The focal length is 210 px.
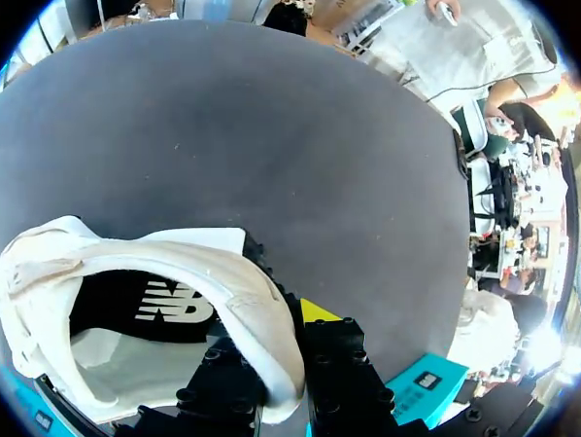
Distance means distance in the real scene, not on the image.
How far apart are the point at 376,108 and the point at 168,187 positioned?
333 millimetres

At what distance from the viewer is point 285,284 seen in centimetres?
21.5

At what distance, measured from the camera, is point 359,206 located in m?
0.262

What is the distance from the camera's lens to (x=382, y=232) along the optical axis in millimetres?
279

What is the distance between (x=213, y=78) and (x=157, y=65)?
0.264ft

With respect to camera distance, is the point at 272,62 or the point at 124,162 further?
the point at 272,62

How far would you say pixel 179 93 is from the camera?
0.571 feet

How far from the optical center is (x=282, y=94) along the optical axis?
0.225 metres

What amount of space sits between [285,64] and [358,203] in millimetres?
220

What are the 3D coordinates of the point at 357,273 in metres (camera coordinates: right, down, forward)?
(0.088, 0.073, 0.256)

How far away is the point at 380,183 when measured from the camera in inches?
11.09

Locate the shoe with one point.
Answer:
[122,303]

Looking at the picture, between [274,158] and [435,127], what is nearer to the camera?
[274,158]

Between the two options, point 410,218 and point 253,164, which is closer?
point 253,164

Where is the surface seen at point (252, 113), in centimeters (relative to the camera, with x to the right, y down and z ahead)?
(-4.3, -11.9, 20.8)

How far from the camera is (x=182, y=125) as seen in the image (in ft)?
0.581

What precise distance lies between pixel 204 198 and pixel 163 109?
0.113 meters

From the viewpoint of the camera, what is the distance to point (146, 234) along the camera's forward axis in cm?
16.0
